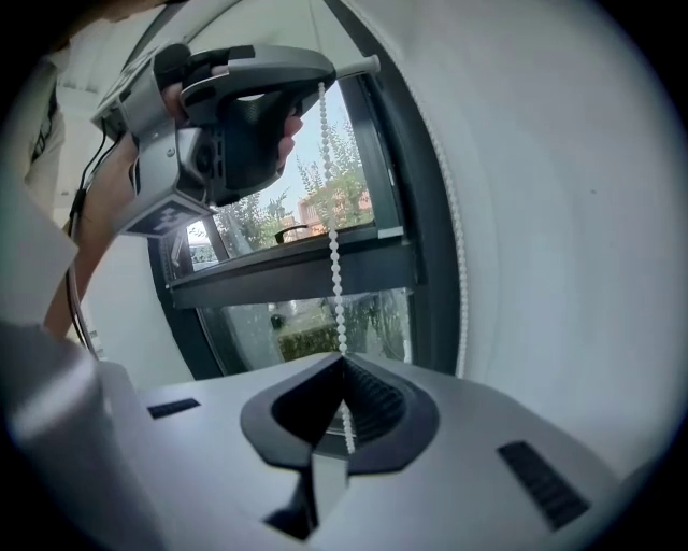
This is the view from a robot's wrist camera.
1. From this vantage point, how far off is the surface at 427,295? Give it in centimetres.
17.3 cm
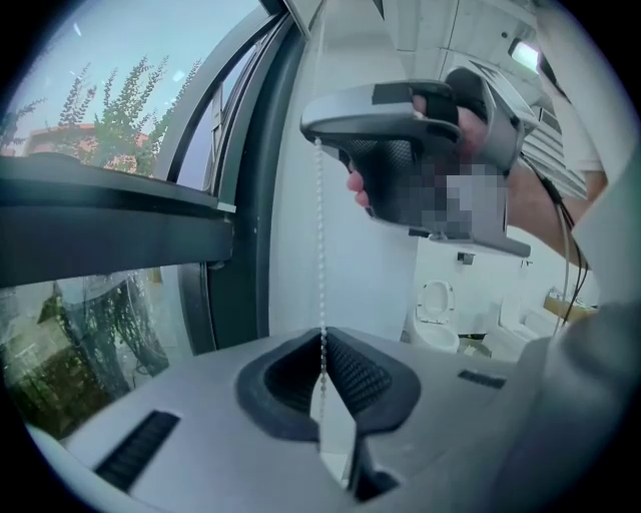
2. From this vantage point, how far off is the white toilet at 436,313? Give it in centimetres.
119.5 cm
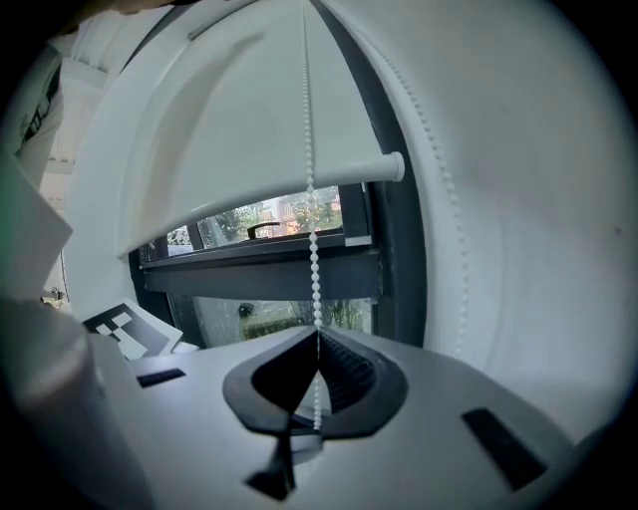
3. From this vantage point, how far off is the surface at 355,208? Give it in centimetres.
17.7 cm
